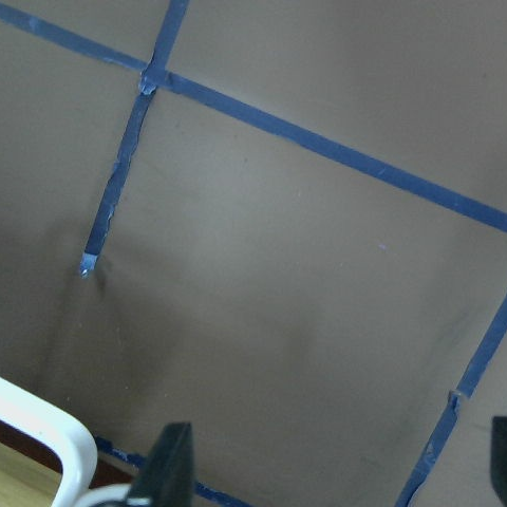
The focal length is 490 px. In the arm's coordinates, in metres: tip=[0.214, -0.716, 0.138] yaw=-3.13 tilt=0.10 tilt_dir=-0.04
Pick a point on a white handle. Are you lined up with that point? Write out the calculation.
White handle: pixel (0, 398)
Going straight down, the gripper lands at: (345, 325)
Offset right in the image ≈ -0.123 m
Offset up in the image ≈ 0.005 m (as if seen from straight overhead; perspective puts the point's pixel below the landing spot)
Image right, in the arm's axes = (cos(yaw), sin(yaw)) = (cos(-3.13), sin(-3.13)) = (-1.000, -0.012)
Image up, in the arm's axes = (-sin(yaw), cos(yaw)) = (0.012, -1.000)
Move = offset right × image right + offset up × image up = -0.123 × (-1.000, -0.012) + 0.005 × (0.012, -1.000) = (0.123, -0.004) m
New position = tip + move = (0.214, -0.716) + (0.123, -0.004) = (0.337, -0.720) m
Length of the move = √(0.123² + (-0.004)²) = 0.123 m
Lined up (within 0.02 m)? 0.123 ≥ 0.02, so no
